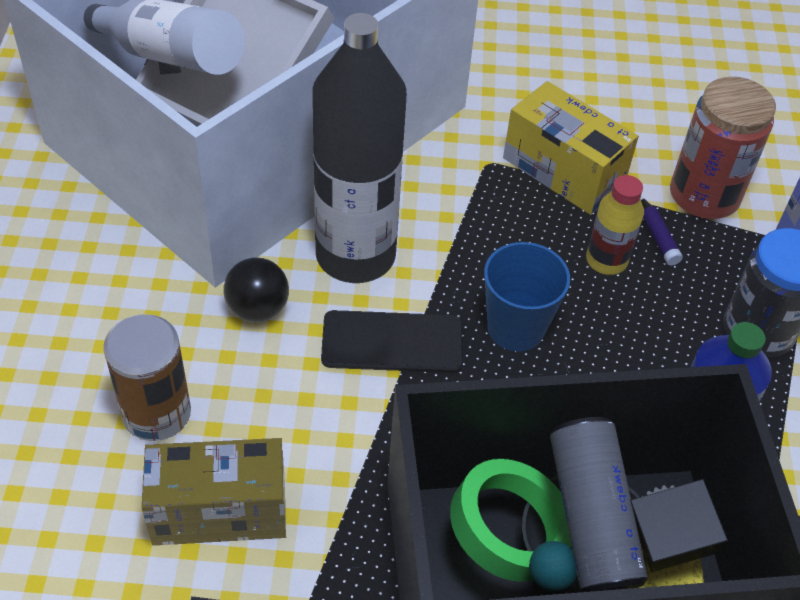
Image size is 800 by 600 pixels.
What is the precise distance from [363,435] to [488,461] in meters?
0.161

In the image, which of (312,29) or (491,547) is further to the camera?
(312,29)

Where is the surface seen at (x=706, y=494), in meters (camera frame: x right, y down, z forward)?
(0.241, 0.153, 0.908)

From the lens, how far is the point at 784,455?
3.697 feet

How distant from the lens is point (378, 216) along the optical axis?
1.157m

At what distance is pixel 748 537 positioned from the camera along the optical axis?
973 mm

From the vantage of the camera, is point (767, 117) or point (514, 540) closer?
point (514, 540)

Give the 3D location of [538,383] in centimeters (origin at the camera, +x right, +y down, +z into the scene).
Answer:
(11.5, 6.9, 95.9)

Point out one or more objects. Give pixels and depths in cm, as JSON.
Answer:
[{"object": "cup", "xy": [523, 286], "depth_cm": 119.8}]

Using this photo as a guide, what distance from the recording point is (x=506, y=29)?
4.926ft

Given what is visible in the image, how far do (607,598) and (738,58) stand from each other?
0.879 meters

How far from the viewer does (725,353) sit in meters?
1.031

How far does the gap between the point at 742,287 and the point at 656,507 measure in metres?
0.334

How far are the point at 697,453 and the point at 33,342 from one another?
66.2 cm

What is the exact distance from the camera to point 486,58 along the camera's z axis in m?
1.465

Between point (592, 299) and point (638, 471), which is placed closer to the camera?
point (638, 471)

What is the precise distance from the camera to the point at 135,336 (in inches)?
40.52

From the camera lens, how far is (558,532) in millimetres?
980
